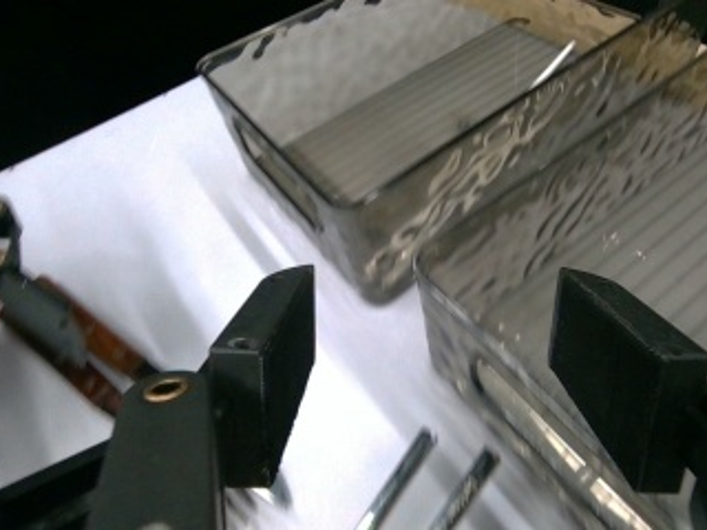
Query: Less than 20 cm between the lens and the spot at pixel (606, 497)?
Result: Yes
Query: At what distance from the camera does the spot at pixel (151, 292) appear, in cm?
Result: 28.0
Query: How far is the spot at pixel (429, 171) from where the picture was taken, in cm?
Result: 19.6
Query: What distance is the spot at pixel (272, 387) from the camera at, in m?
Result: 0.074
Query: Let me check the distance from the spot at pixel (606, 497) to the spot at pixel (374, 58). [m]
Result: 0.297
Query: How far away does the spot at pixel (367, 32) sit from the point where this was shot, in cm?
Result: 31.8
